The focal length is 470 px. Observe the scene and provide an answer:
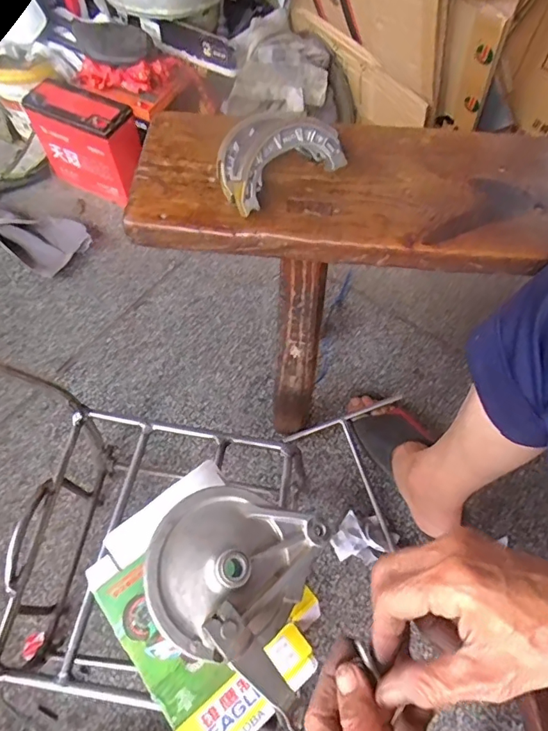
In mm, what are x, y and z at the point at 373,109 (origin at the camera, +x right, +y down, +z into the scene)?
(182, -470, 862)

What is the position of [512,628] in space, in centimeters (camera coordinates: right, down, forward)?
(11.7, 13.0, 23.2)

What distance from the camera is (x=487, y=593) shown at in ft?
0.768

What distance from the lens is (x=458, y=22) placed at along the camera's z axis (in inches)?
24.61

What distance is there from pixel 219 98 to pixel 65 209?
38.5 centimetres

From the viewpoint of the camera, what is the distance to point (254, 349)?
2.616 feet

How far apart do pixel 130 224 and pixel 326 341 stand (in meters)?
0.480

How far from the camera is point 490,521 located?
0.674 metres

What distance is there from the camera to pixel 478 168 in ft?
1.353

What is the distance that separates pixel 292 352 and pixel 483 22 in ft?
1.645

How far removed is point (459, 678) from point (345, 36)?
0.920 m

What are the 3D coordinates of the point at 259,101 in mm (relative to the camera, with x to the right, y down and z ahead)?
(-26, -481, 857)

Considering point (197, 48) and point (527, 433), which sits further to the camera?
point (197, 48)

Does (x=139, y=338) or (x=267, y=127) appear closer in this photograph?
(x=267, y=127)

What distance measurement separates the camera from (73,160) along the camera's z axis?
3.028ft

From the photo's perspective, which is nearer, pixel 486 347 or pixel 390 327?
pixel 486 347

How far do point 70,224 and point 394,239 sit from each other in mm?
757

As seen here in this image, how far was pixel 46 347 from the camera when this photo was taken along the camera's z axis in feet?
2.598

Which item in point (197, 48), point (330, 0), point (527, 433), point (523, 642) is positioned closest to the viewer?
point (523, 642)

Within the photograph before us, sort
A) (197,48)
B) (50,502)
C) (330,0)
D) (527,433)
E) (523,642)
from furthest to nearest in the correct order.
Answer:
(197,48) → (330,0) → (50,502) → (527,433) → (523,642)

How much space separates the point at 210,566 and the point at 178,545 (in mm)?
31

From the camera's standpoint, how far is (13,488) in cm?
67.4

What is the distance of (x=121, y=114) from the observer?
0.849 m
